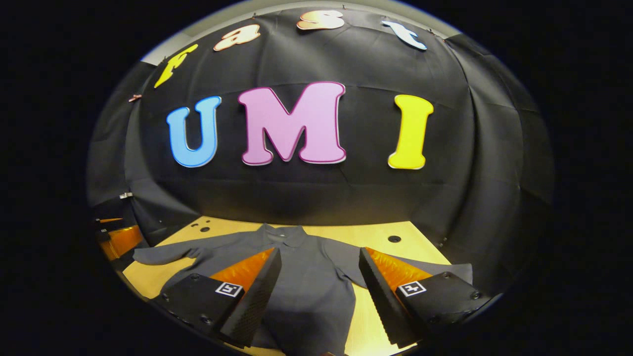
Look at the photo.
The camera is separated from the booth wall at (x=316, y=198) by 25 inches.
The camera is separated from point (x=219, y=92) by 17 inches.
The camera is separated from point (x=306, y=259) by 16 inches.
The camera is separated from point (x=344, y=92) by 17 inches.
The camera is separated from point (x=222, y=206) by 25 inches.
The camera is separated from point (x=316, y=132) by 20 inches.
